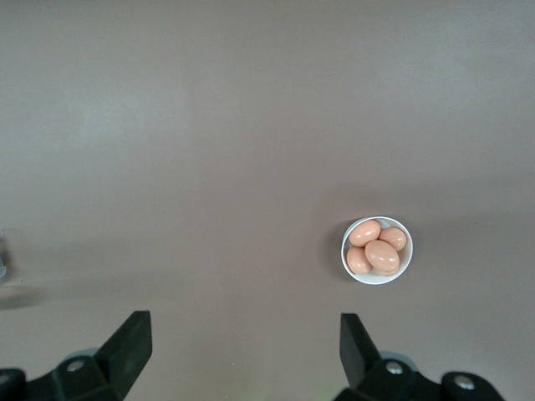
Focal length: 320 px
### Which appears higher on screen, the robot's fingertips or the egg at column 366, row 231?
the egg at column 366, row 231

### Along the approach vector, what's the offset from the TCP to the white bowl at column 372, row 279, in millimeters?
363 mm

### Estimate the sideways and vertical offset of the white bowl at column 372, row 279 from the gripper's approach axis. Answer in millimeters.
186 mm right; 113 mm down

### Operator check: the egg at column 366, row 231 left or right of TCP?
right

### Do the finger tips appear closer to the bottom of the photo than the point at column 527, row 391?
no

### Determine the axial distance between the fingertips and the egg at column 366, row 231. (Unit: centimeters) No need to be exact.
36 cm

